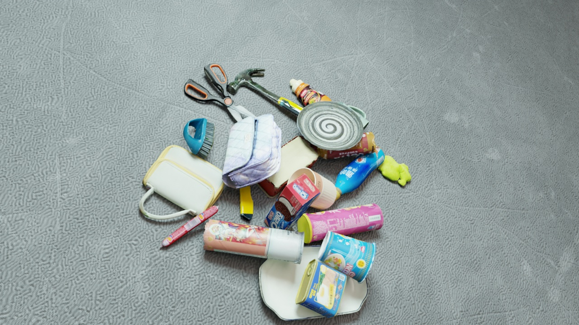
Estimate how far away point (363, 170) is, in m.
1.090
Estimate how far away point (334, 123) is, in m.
1.090
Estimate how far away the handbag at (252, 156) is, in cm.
99.7
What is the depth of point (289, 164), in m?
1.020
